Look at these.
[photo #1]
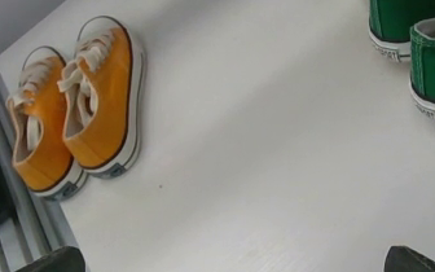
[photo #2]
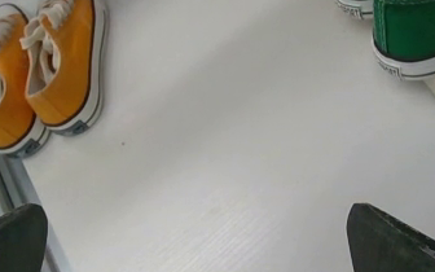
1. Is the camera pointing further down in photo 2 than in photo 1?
yes
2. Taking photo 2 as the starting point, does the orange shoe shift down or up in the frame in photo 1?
down
